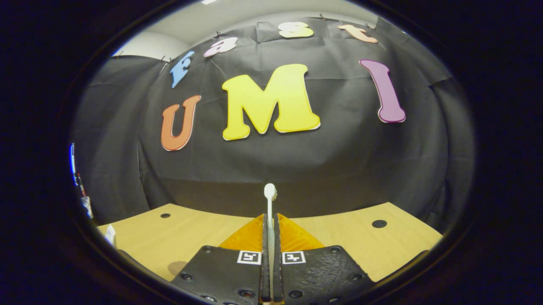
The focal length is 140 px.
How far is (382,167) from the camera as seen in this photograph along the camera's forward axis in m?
0.360

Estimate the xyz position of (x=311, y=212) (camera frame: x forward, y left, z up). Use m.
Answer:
(0.437, -0.138, -0.231)

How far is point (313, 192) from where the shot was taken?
1.393 ft

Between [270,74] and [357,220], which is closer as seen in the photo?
[357,220]

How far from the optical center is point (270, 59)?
45.4 centimetres

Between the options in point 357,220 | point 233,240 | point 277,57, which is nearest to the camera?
point 233,240

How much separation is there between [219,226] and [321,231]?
1.175ft

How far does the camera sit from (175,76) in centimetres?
60.3

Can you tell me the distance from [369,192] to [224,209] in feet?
1.851

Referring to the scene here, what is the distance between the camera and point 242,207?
475 millimetres

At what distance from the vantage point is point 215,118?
19.80 inches

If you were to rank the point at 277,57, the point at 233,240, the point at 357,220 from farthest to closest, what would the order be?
1. the point at 277,57
2. the point at 357,220
3. the point at 233,240

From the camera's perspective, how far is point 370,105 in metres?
0.343

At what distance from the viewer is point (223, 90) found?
1.640 feet

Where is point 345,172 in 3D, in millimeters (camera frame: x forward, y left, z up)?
(394, -236, -60)

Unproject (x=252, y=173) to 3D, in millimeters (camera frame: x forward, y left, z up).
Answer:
(457, 72, -65)

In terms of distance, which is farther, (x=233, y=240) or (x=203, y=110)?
(x=203, y=110)

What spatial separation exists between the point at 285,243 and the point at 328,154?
367 mm

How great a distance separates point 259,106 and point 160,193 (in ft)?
2.590

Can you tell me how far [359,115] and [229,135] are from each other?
46.6 cm

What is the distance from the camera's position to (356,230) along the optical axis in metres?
0.298

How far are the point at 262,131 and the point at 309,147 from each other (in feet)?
0.553

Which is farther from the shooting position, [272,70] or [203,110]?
[203,110]
